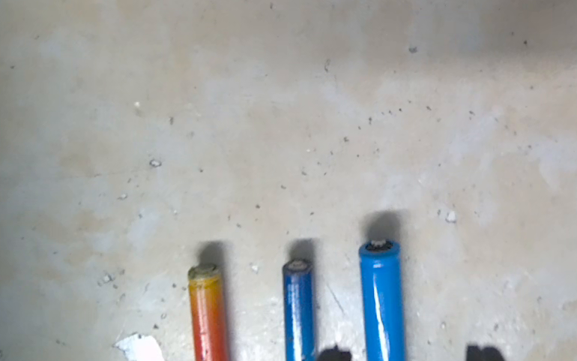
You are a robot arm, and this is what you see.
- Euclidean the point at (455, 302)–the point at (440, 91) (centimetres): 7.1
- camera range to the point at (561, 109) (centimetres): 15.9
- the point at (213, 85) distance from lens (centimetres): 17.1
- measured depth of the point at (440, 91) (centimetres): 16.2
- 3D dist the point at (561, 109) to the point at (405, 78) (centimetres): 5.5
